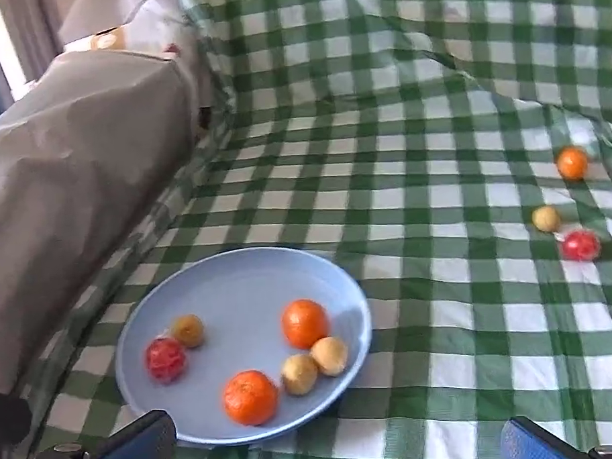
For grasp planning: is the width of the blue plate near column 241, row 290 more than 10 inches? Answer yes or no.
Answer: no
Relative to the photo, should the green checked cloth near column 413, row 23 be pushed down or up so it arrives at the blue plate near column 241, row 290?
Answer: down
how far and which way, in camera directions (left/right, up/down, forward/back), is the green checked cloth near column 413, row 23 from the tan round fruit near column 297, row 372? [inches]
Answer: right by 4.9, up by 16.6, forward by 9.9
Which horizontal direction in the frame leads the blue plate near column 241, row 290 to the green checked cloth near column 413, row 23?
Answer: right
